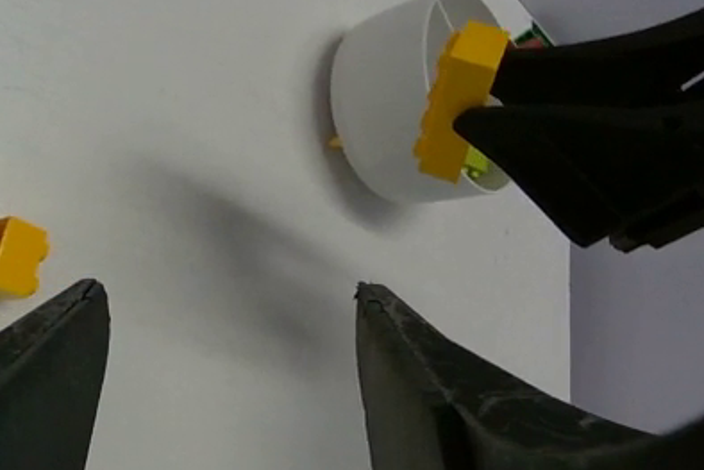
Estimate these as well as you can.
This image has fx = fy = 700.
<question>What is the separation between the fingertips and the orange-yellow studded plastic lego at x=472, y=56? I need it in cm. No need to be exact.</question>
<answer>18</answer>
